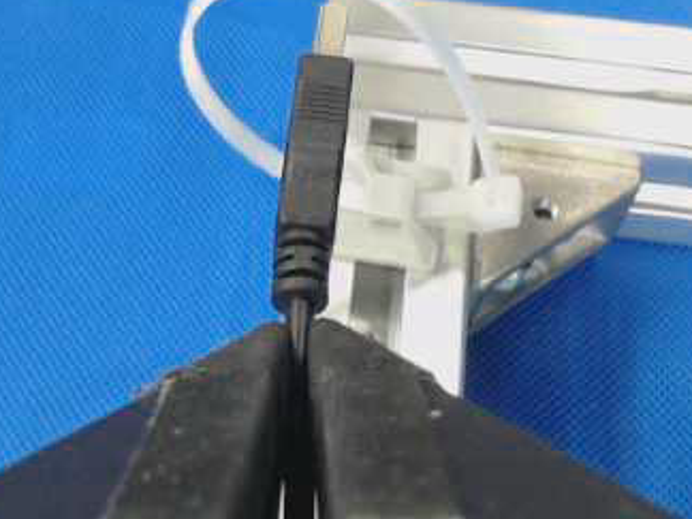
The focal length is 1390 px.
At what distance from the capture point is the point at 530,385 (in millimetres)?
234

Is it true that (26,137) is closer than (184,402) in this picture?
No

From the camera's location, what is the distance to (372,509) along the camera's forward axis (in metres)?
0.09

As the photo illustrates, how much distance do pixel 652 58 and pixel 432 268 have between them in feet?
0.18

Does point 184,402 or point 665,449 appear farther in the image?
point 665,449

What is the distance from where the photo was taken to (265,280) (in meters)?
0.24

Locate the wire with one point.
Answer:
(312, 176)

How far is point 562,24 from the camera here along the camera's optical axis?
23.9 cm

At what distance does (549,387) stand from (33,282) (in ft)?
0.30

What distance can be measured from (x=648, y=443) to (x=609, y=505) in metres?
0.14

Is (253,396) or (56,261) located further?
(56,261)

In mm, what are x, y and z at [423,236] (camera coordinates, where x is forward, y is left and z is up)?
(213, -12, 4)

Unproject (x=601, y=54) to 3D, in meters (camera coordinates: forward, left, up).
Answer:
(0.237, -0.043, 0.035)

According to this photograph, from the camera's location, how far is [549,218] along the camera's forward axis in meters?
0.23

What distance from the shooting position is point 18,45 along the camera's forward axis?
0.876 ft

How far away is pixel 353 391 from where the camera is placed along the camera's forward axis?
12.0 centimetres

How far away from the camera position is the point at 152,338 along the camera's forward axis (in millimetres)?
235

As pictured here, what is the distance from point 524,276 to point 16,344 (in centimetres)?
8.6
